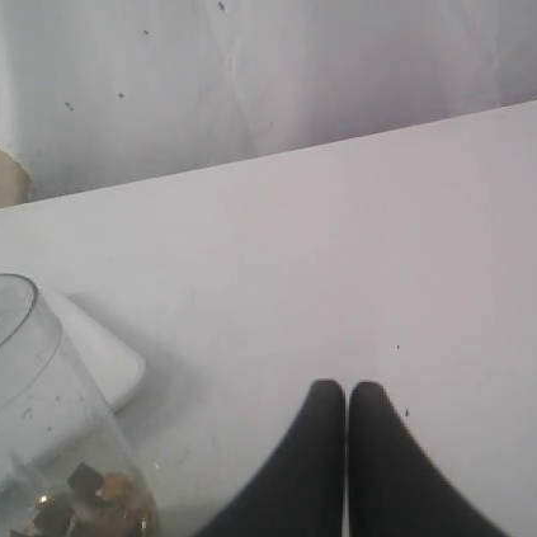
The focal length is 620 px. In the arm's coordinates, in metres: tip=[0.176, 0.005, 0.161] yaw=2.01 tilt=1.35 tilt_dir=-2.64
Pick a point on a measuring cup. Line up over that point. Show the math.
Measuring cup: at (9, 433)
Spot straight below the gripper: below the image
Offset right in the image ≈ -0.150 m
Offset up in the image ≈ 0.093 m
Image right, in the arm's axes = (cos(yaw), sin(yaw)) = (cos(2.01), sin(2.01)) = (-0.425, 0.905)
Image up, in the arm's axes = (-sin(yaw), cos(yaw)) = (-0.905, -0.425)
Move = offset right * image right + offset up * image up = -0.150 * (-0.425, 0.905) + 0.093 * (-0.905, -0.425) = (-0.020, -0.175) m
Target = tip + move = (0.176, 0.005) + (-0.020, -0.175) = (0.156, -0.170) m
Length of the move = sqrt((-0.020)^2 + (-0.175)^2) = 0.176 m
Lined up before the move (within 0.02 m)? 0.176 >= 0.02, so no
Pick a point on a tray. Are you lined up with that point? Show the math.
Tray: at (99, 357)
Spot straight below the gripper: below the image
Offset right in the image ≈ -0.245 m
Offset up in the image ≈ 0.304 m
Image right, in the arm's axes = (cos(yaw), sin(yaw)) = (cos(2.01), sin(2.01)) = (-0.425, 0.905)
Image up, in the arm's axes = (-sin(yaw), cos(yaw)) = (-0.905, -0.425)
Move = offset right * image right + offset up * image up = -0.245 * (-0.425, 0.905) + 0.304 * (-0.905, -0.425) = (-0.171, -0.351) m
Target = tip + move = (0.176, 0.005) + (-0.171, -0.351) = (0.005, -0.346) m
Length of the move = sqrt((-0.171)^2 + (-0.351)^2) = 0.390 m
Lined up (within 0.02 m)? 0.390 >= 0.02, so no
